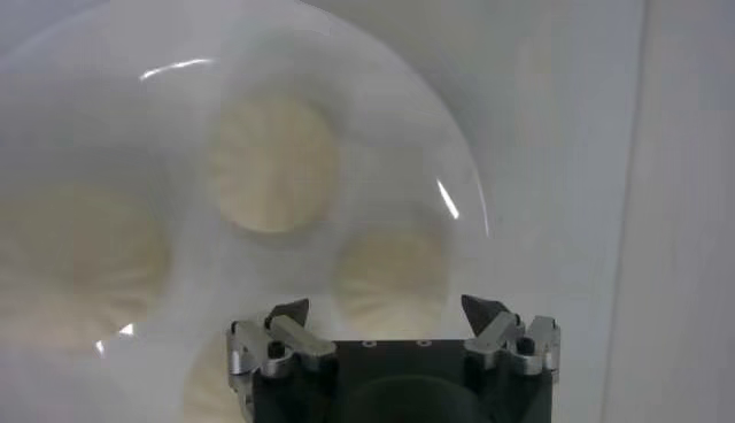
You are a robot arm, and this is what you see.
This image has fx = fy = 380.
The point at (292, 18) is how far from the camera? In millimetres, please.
215
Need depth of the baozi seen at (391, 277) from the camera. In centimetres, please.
26.3
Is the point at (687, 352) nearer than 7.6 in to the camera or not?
no
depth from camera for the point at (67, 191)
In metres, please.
0.189
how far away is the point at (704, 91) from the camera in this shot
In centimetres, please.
38.7
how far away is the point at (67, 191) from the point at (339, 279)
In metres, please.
0.156
